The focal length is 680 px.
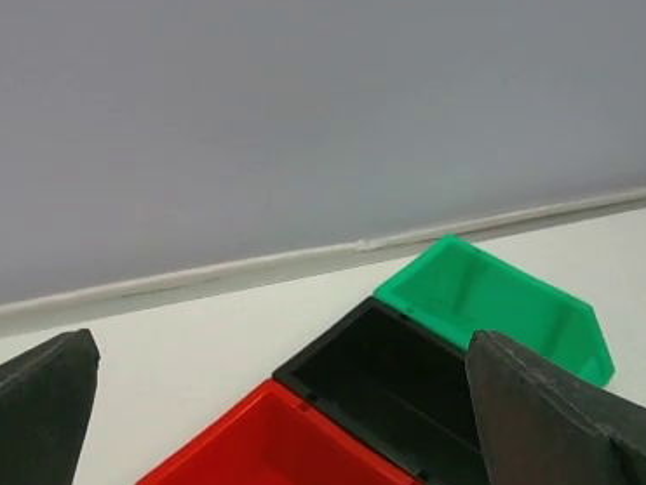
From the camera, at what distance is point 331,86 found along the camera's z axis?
0.610m

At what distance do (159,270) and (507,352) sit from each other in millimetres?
563

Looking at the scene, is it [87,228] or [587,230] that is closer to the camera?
[87,228]

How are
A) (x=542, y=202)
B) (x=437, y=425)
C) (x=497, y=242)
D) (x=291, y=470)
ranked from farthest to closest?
(x=542, y=202) → (x=497, y=242) → (x=437, y=425) → (x=291, y=470)

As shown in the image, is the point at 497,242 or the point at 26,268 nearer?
the point at 26,268

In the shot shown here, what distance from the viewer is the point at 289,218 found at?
68.5 centimetres

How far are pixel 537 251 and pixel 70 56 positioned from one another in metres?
0.509

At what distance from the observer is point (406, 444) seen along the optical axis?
51.9cm

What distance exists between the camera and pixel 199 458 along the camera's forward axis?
1.352ft

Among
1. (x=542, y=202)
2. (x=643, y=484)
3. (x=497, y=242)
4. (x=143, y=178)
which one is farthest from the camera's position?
(x=542, y=202)

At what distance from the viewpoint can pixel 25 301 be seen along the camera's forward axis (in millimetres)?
606

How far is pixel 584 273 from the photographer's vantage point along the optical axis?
0.726 meters

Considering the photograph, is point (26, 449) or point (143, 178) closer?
point (26, 449)

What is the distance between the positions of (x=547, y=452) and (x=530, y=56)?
642 mm

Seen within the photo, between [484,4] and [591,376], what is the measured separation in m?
0.339

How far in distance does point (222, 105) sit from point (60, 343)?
468 mm

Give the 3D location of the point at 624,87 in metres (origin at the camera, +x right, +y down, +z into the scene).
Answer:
(0.335, -0.172, 0.768)

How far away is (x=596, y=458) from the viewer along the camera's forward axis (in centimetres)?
8.6

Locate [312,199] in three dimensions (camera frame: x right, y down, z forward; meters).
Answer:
(-0.011, -0.043, 0.682)

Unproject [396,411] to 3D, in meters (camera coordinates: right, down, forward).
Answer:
(0.059, 0.136, 0.544)

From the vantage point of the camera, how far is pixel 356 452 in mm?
422

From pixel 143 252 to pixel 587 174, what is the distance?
540 mm

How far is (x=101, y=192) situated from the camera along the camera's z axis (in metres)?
0.580
